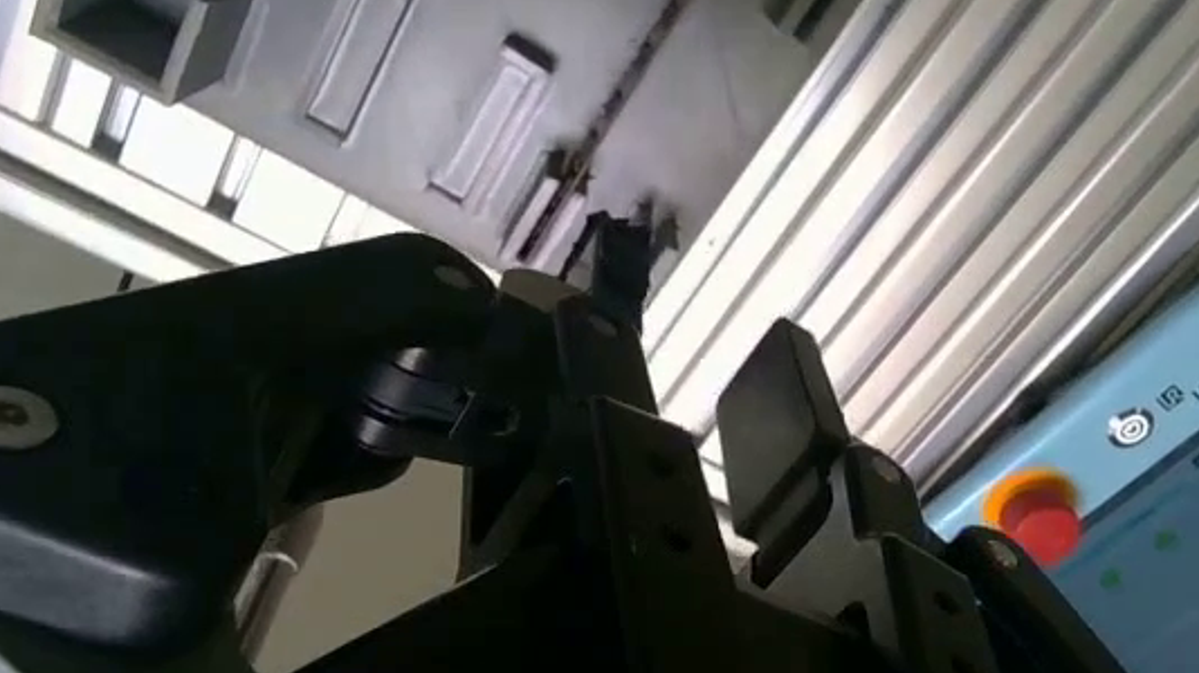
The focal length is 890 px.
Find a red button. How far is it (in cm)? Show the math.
Location: (1040, 521)
Edge pixels: (1016, 494), (1077, 547)
Apparent span = √((1077 − 1016)² + (547 − 494)²) = 81 px
True span ≈ 2.9 cm
Depth = focal length × true span / apparent span = 890 × 2.9 / 81 = 31.9 cm
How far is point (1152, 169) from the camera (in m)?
0.320
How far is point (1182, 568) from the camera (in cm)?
37.7
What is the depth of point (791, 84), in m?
0.289
